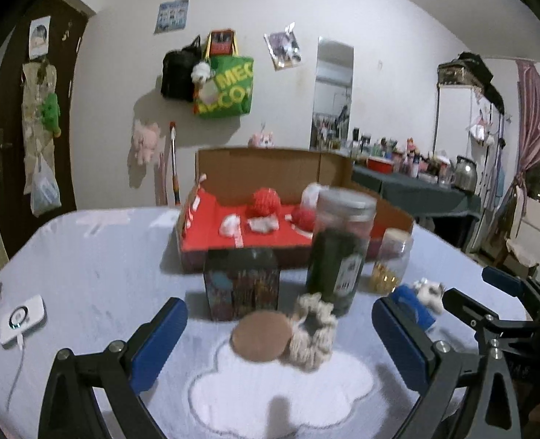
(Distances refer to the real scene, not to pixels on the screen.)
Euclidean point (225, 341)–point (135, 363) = 13.6 cm
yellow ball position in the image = Yellow ball not visible
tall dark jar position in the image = (339, 248)
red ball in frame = Yep
